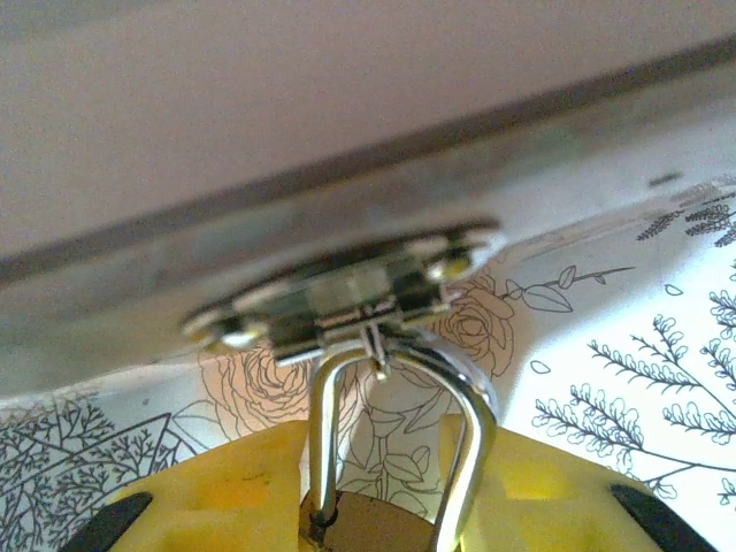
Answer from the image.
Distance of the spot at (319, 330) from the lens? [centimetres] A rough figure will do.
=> 6
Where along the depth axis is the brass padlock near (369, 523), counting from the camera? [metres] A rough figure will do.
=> 0.09
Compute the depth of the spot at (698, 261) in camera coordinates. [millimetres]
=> 108
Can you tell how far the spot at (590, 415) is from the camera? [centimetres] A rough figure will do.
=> 10
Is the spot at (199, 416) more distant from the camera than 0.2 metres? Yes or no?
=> no
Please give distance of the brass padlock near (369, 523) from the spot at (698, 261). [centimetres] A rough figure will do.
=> 10
